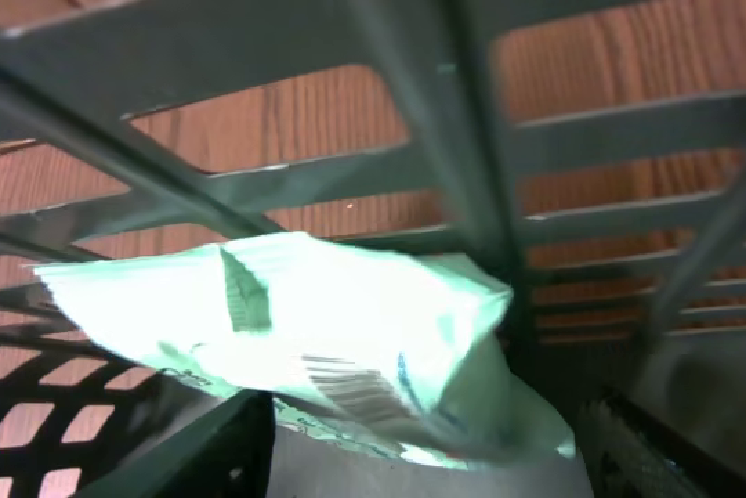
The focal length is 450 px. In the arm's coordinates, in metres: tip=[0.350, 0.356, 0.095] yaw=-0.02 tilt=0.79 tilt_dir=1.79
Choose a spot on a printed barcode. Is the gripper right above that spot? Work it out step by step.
Printed barcode: at (352, 390)
Going straight down, the gripper lands at: (420, 408)
Gap right in the picture ≈ -0.002 m
Gap up in the picture ≈ 0.003 m
Picture right, in the arm's axes = (cos(yaw), sin(yaw)) = (cos(-0.02), sin(-0.02)) = (1.000, -0.020)
Picture up, in the arm's axes = (-sin(yaw), cos(yaw)) = (0.020, 1.000)
Move = gap right · picture right + gap up · picture up = -0.002 · (1.000, -0.020) + 0.003 · (0.020, 1.000) = (-0.002, 0.003) m
Goal = tip + move = (0.350, 0.356) + (-0.002, 0.003) = (0.348, 0.359) m
Length of the move = √((-0.002)² + 0.003²) = 0.004 m
Lined up (within 0.02 m)? 0.004 < 0.02, so yes
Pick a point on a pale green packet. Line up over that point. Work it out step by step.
Pale green packet: at (297, 332)
Going straight down, the gripper lands at: (420, 408)
Gap right in the picture ≈ -0.008 m
Gap up in the picture ≈ 0.011 m
Picture right, in the arm's axes = (cos(yaw), sin(yaw)) = (cos(-0.02), sin(-0.02)) = (1.000, -0.020)
Picture up, in the arm's axes = (-sin(yaw), cos(yaw)) = (0.020, 1.000)
Move = gap right · picture right + gap up · picture up = -0.008 · (1.000, -0.020) + 0.011 · (0.020, 1.000) = (-0.008, 0.011) m
Goal = tip + move = (0.350, 0.356) + (-0.008, 0.011) = (0.342, 0.367) m
Length of the move = √((-0.008)² + 0.011²) = 0.014 m
Lined up before moving (within 0.02 m)? 0.014 < 0.02, so yes
